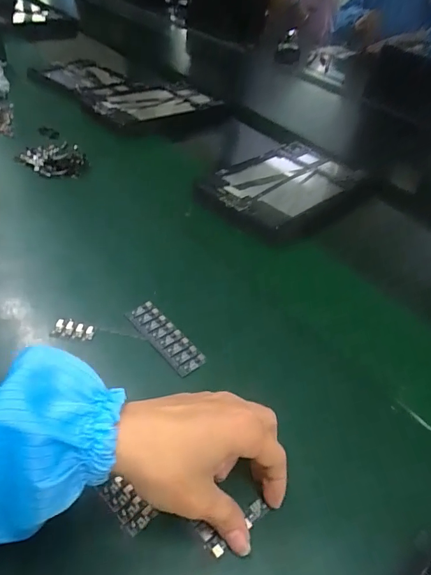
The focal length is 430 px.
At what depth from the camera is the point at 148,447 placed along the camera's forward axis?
0.231 metres

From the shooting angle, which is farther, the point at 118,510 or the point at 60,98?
the point at 60,98

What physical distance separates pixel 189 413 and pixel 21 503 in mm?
95

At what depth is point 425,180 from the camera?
2.181 ft

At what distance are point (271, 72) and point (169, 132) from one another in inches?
23.41

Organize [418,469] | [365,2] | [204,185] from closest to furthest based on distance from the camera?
[418,469] → [204,185] → [365,2]

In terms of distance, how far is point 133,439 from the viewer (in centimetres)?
23.0

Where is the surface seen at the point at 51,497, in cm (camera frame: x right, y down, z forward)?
(-7.8, 10.0, 20.3)

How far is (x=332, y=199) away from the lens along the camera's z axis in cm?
57.2

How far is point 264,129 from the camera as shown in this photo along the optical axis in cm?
82.8

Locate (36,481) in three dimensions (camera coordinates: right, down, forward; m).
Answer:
(-0.083, 0.090, 0.197)

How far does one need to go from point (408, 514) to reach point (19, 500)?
0.850 ft

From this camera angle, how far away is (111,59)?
1.150m

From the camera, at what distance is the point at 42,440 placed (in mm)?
198

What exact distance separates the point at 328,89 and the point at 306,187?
798 millimetres

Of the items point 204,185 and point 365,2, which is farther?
point 365,2

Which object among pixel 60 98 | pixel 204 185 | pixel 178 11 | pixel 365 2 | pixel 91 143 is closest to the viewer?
pixel 204 185

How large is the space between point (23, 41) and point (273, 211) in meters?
1.159

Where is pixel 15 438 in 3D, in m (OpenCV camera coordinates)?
(-0.092, 0.069, 0.196)

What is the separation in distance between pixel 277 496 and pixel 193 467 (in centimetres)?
8.1

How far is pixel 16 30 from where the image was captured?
123.6 centimetres

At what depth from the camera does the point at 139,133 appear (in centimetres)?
76.2
